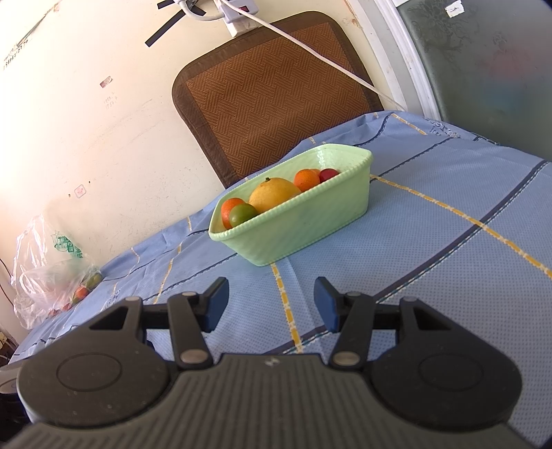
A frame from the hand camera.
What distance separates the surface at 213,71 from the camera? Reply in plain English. Approximately 16.3in.
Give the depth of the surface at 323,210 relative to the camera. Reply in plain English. The surface at 323,210 sits about 8.6in away.
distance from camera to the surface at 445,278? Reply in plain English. Approximately 5.1in.
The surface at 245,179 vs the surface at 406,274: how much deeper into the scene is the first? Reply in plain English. I'd say 12.7in.
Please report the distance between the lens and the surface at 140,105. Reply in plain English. The surface at 140,105 sits about 17.5in away.
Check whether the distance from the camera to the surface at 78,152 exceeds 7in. yes
